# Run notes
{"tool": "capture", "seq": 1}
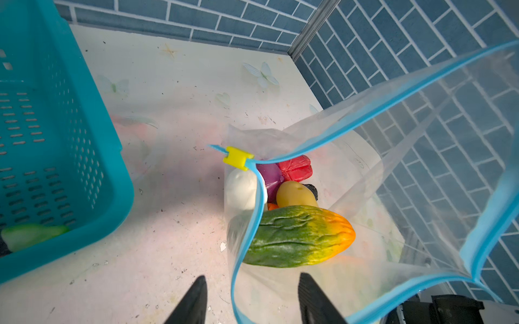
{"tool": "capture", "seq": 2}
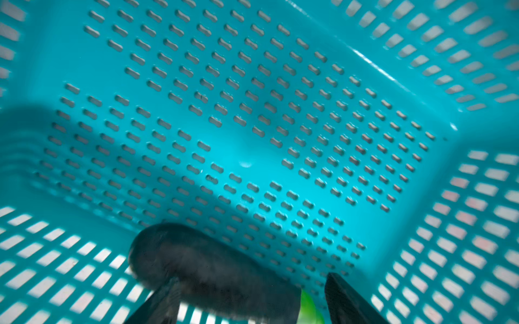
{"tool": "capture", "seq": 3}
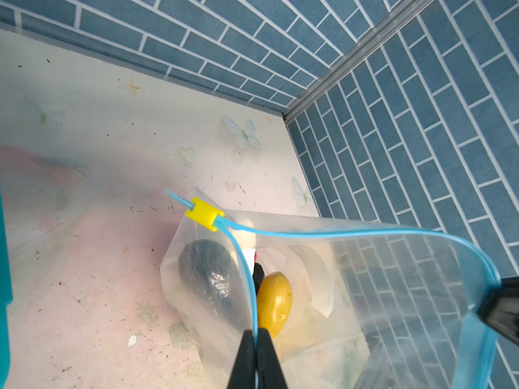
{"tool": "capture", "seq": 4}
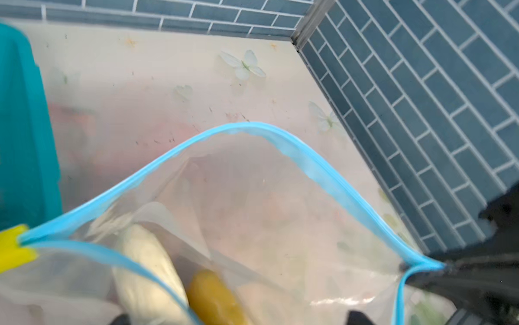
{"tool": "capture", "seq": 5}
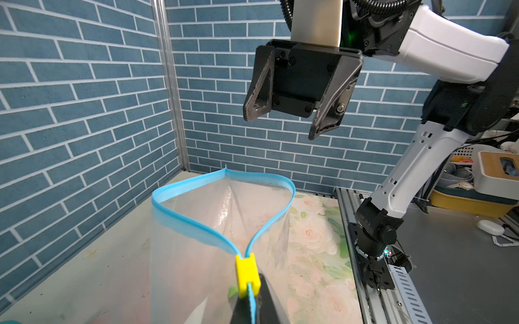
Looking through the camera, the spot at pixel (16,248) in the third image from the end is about 22 cm away.
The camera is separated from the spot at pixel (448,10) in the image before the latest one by 61 cm.
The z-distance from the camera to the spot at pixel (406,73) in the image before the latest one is 69 cm.
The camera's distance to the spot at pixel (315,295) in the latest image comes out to 42 cm.
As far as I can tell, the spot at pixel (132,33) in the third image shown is 38 cm from the camera.
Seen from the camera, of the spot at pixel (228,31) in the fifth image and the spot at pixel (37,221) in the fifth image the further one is the spot at pixel (228,31) in the fifth image.
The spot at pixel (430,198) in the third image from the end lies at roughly 54 cm from the camera.
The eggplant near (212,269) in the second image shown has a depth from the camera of 13 cm.
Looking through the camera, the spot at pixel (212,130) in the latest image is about 82 cm away.
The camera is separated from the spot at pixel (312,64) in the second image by 13 cm.
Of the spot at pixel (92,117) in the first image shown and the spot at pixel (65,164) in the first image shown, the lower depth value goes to the spot at pixel (92,117) in the first image shown.
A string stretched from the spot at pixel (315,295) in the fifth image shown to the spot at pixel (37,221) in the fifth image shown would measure 66 cm.
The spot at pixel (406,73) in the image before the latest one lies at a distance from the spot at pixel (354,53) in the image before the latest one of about 14 cm.
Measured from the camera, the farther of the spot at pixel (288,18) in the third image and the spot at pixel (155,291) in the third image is the spot at pixel (288,18) in the third image.
